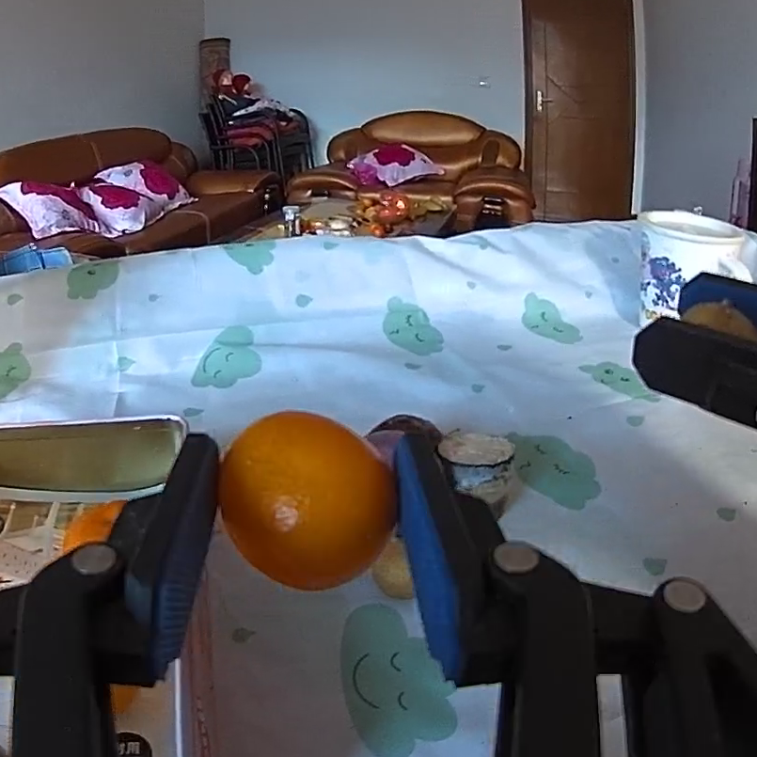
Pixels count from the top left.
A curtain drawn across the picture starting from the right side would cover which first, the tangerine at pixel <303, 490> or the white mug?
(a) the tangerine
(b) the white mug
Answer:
(b)
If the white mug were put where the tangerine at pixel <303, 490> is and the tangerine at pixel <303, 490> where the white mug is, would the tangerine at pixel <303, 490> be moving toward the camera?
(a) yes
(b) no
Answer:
(b)
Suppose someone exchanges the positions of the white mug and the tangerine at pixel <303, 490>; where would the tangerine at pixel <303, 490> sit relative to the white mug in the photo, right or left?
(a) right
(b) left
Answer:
(a)
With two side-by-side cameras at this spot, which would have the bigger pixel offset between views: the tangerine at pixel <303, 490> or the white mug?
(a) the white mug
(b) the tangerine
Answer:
(b)
